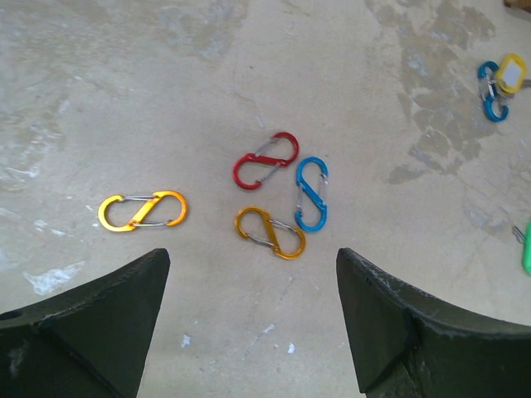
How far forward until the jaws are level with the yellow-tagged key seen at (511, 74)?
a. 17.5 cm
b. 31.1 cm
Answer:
a.
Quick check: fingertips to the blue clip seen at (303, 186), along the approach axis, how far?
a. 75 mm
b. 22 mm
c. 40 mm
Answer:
a.
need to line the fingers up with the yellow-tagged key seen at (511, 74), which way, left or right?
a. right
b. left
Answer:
a.
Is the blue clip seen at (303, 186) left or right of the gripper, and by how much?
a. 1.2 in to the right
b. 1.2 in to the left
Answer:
a.
